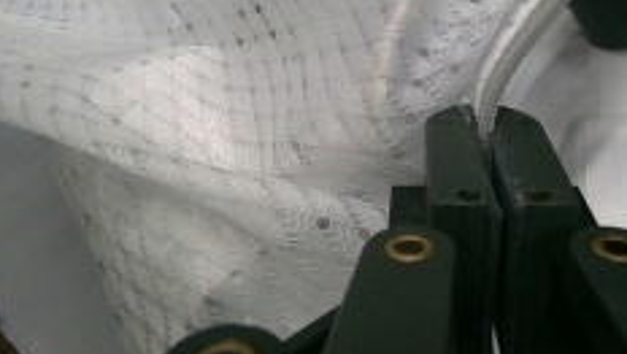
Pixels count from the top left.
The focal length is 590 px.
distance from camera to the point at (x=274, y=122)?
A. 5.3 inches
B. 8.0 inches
A
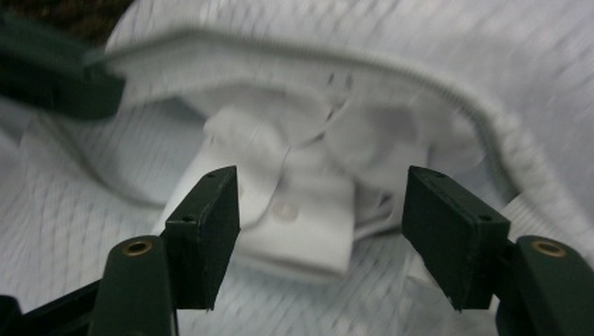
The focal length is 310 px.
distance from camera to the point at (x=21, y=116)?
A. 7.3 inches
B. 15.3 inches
A
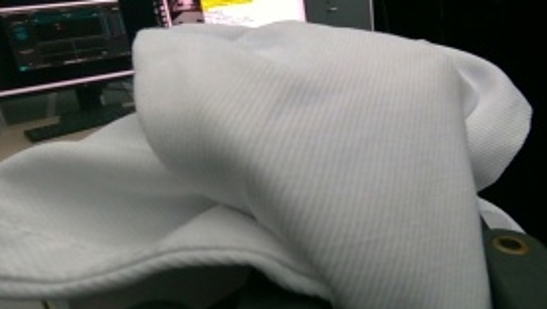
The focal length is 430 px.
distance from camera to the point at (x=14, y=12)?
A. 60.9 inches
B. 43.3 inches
A
